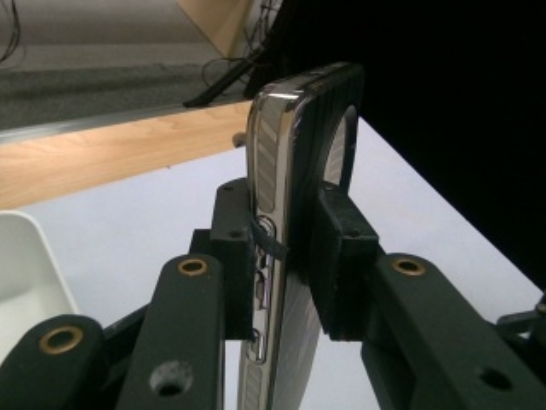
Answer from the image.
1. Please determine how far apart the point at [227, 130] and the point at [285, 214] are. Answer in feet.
Approx. 1.6 ft
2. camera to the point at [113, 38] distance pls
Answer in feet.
Approx. 5.7 ft
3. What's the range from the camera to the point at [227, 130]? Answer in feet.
Approx. 1.8 ft
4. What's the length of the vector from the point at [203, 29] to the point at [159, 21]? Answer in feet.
Approx. 0.8 ft
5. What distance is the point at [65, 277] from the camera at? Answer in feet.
Approx. 1.0 ft
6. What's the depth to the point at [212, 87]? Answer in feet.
Approx. 5.3 ft
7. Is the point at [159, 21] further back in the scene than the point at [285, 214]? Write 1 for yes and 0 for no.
1
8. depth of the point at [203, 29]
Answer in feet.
Approx. 6.8 ft
